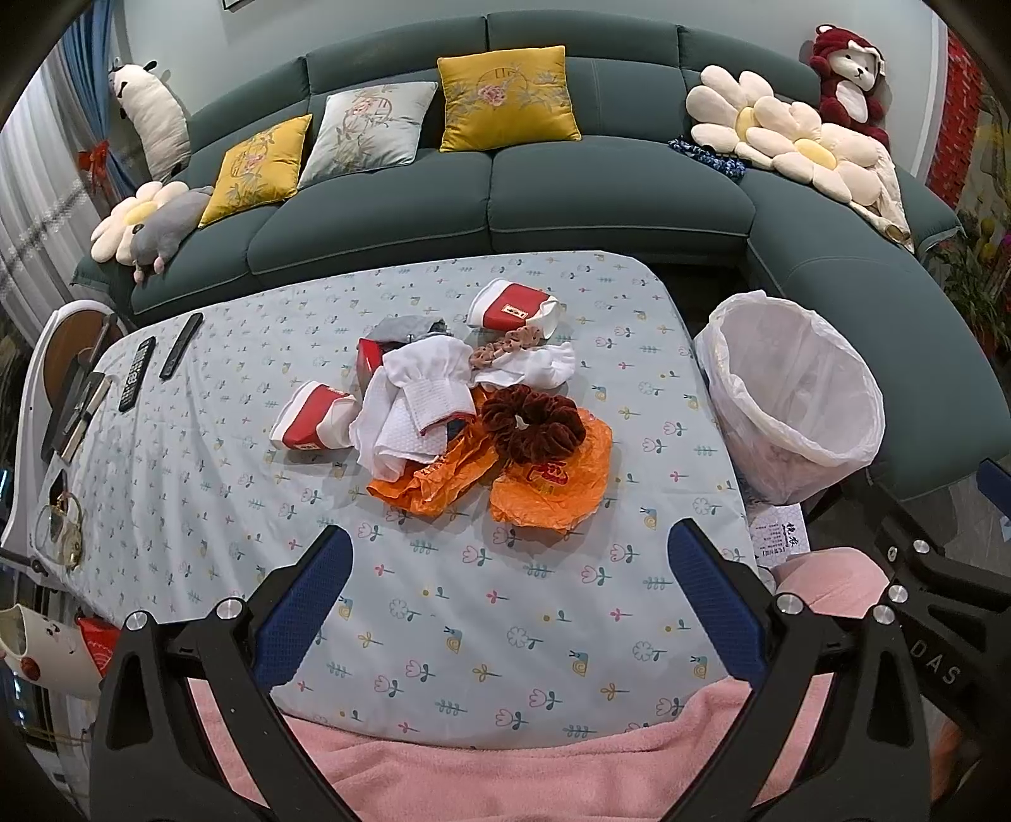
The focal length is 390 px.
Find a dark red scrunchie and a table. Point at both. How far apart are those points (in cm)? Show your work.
Dark red scrunchie: pixel (531, 423), depth ≈ 34.1 cm
Table: pixel (222, 518), depth ≈ 32.7 cm
Gap across the image ≈ 34.6 cm
Depth gap = 34.1 - 32.7 = 1.4 cm
Distance = √(gap across the image² + depth gap²) = √(34.6² + 1.4²) = 34.6 cm
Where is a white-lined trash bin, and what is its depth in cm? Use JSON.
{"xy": [790, 392], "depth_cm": 47.4}
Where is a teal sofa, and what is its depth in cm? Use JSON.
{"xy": [569, 188], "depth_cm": 80.5}
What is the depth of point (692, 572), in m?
0.096
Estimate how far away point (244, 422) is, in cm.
40.4
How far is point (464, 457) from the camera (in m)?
0.341
